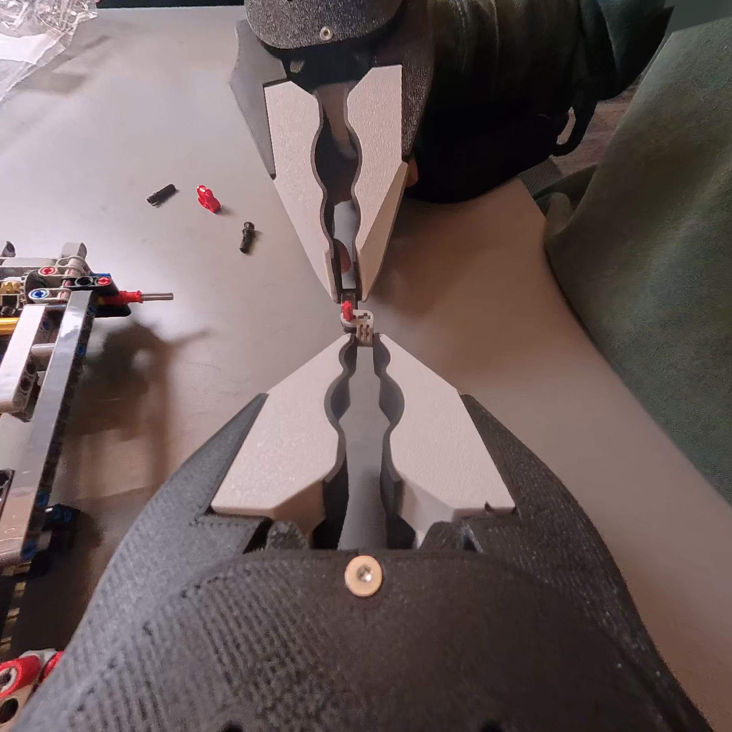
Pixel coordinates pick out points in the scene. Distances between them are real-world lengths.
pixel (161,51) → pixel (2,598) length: 51 cm
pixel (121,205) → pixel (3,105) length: 20 cm
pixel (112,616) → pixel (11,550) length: 9 cm
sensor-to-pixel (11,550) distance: 10 cm
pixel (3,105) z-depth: 29 cm
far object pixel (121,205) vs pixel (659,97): Pixel (121,205)
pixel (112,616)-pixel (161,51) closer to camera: Pixel (112,616)
